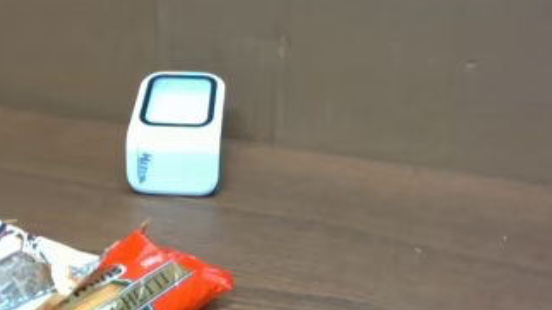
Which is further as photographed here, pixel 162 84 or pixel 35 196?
pixel 162 84

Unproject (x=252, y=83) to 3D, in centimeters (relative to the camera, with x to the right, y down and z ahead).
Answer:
(-2.9, -8.3, 64.6)

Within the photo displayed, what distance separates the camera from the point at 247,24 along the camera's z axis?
0.620 metres

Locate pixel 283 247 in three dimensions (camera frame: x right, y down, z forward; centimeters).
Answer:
(0.5, 7.7, 46.5)

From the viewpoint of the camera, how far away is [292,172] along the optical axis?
0.598 meters

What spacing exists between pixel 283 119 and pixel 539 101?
0.849 ft

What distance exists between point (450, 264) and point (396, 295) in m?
0.066

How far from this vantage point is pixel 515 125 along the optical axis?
1.946ft

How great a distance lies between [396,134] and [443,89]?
0.220 ft

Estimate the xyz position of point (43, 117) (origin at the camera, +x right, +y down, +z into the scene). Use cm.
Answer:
(-30.7, -5.0, 70.2)

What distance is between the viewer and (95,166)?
0.577 m

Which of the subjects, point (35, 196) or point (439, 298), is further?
point (35, 196)

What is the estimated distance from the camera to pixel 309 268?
442 mm

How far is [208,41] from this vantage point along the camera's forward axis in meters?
0.639

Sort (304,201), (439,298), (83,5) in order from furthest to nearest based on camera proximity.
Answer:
(83,5) > (304,201) > (439,298)

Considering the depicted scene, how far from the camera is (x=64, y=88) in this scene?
2.354ft

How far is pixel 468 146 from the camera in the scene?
24.13 inches

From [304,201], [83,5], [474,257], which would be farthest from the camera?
[83,5]

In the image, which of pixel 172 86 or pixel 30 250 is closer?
pixel 30 250

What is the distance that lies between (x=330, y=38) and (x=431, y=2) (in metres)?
0.104

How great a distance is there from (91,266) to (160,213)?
0.139 m

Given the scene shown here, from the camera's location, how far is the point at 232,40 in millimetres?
631

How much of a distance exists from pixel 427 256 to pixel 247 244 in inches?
5.73
